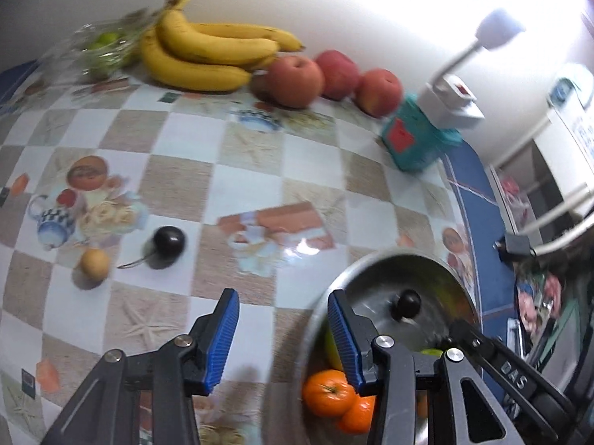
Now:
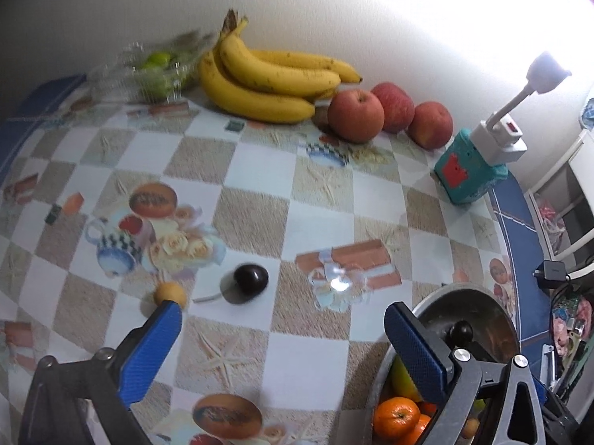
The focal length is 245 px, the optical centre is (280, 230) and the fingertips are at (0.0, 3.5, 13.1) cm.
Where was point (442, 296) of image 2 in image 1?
[379, 261]
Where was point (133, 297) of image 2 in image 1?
[66, 267]
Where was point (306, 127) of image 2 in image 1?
[242, 95]
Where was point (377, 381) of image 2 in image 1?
[302, 351]
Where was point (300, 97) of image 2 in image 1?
[235, 65]
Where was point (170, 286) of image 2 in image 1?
[94, 252]
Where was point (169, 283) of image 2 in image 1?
[94, 250]
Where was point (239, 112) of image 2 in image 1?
[176, 83]
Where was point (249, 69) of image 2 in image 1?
[186, 40]
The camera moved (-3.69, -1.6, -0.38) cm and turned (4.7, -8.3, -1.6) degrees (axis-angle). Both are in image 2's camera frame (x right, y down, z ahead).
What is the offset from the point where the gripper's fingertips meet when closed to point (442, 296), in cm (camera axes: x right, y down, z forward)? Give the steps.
Same point in image 1: (379, 261)
Lens distortion: too large to triangulate
Depth ≈ 18.0 cm
Right of the camera ≈ 14.6 cm
Down from the camera ≈ 6.0 cm
Offset = (right, down, depth) − fingertips = (14.6, 6.0, 18.0) − (0.0, 3.5, 13.1) = (14.6, 2.5, 4.9) cm
Would the fingertips close on that exact spot? no
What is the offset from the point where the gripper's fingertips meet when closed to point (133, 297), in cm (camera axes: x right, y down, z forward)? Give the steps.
Same point in image 1: (66, 267)
Lens distortion: too large to triangulate
Depth ≈ 17.2 cm
Right of the camera ≈ -12.3 cm
Down from the camera ≈ 5.6 cm
Offset = (right, down, depth) − fingertips = (-12.3, 5.6, 17.2) − (0.0, 3.5, 13.1) = (-12.3, 2.1, 4.1) cm
Would the fingertips close on that exact spot? no
